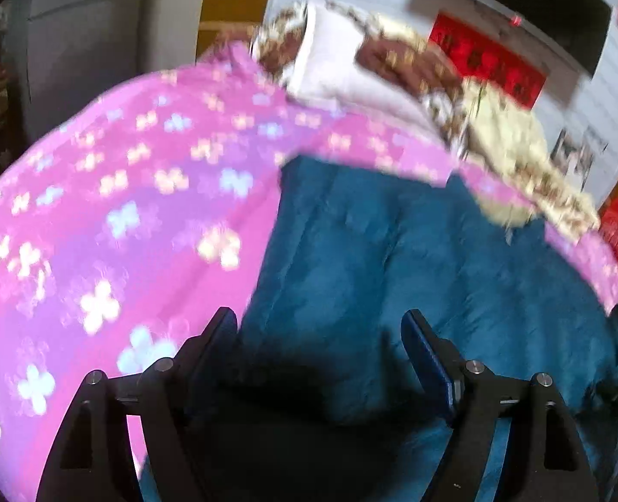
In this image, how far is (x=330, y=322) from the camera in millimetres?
136

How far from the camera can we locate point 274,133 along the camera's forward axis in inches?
14.24

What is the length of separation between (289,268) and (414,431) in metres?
0.11

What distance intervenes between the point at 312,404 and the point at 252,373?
0.03 m

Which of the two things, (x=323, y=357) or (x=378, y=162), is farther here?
(x=378, y=162)

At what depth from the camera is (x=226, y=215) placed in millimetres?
233

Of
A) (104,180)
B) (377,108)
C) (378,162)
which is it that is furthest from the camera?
(377,108)

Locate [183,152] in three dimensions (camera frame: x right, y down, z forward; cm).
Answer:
(-15.8, -12.2, 29.0)

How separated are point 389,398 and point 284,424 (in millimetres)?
54

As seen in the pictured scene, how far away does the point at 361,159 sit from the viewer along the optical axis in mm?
359

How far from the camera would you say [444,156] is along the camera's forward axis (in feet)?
1.54

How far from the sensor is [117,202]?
21.5 cm

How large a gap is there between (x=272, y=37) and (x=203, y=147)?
57.4 centimetres

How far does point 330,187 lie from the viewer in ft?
0.65

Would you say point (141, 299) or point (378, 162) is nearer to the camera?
point (141, 299)

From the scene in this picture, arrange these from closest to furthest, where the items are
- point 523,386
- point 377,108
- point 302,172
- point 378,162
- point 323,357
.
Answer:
1. point 523,386
2. point 323,357
3. point 302,172
4. point 378,162
5. point 377,108

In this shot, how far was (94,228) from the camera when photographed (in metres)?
0.19

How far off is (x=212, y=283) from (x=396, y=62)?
561 mm

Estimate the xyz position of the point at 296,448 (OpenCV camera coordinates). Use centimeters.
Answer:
(-0.7, 9.3, 9.9)

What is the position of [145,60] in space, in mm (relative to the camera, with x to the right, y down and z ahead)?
(-920, -1051, 974)

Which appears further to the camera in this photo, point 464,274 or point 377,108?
point 377,108

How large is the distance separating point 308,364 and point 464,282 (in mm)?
126

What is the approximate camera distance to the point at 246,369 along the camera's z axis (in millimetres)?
121
